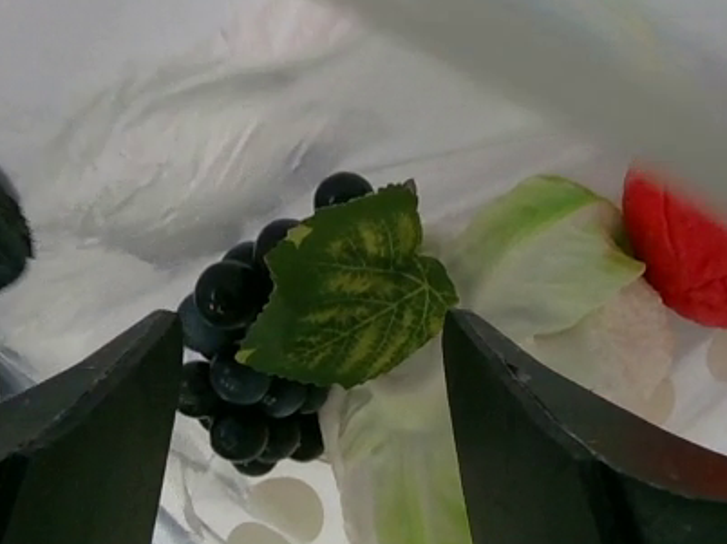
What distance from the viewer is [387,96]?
0.28 meters

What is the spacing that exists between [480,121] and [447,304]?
11.2 centimetres

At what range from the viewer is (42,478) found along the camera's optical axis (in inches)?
2.95

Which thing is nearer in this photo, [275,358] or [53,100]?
[275,358]

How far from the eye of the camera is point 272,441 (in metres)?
0.21

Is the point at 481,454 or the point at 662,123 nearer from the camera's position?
the point at 481,454

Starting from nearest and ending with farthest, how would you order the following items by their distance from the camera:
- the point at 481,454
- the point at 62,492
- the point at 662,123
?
1. the point at 62,492
2. the point at 481,454
3. the point at 662,123

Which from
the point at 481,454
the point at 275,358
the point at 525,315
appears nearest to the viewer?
the point at 481,454

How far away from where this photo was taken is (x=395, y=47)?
0.925 ft

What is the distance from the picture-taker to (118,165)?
32.8 cm

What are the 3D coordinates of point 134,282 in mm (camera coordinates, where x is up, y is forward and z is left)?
(-5, 327, 107)

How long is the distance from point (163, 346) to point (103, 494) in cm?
3.7

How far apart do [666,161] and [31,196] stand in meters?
0.29

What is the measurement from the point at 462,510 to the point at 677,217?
10.0cm

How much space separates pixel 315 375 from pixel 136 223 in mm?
192

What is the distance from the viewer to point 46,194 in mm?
343

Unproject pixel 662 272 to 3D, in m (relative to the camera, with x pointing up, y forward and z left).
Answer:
(0.000, 0.204, -0.084)

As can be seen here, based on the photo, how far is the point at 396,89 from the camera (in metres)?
0.28

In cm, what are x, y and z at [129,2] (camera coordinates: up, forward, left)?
(12.8, 32.4, 11.2)

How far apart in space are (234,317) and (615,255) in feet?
0.34

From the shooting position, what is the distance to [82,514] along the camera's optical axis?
89 millimetres

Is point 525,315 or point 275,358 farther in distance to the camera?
point 525,315

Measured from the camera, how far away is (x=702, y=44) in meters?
0.24
